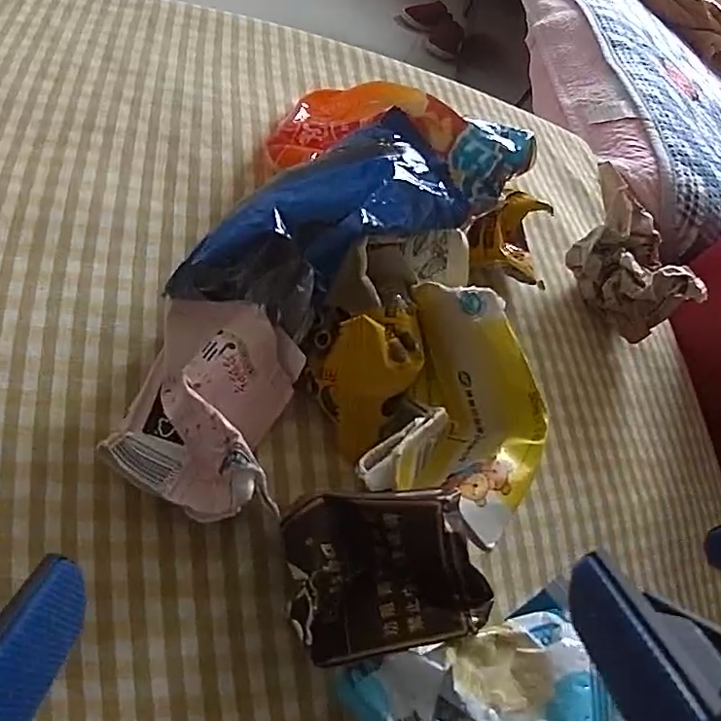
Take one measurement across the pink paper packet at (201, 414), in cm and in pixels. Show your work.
Actual size ≈ 6.5 cm
Edges: (163, 500), (251, 303)
Apparent size = √((251 - 163)² + (500 - 303)²) = 216 px
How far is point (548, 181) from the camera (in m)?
0.391
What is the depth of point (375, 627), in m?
0.159
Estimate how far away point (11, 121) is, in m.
0.221
